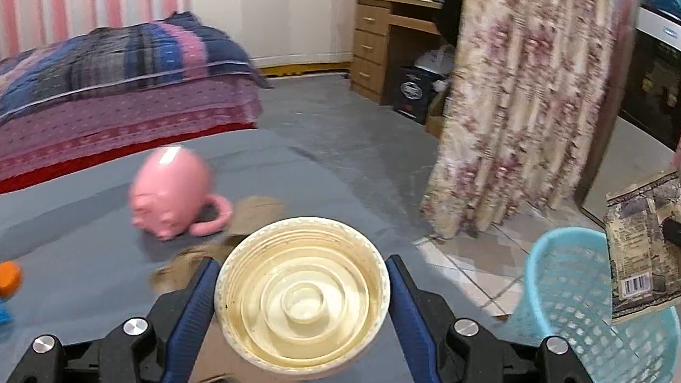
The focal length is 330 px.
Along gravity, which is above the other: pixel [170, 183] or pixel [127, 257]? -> Pixel [170, 183].
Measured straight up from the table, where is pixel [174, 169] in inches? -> 2.4 inches.
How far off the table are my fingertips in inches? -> 4.8 inches.
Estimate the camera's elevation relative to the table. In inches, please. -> 8.8 inches.
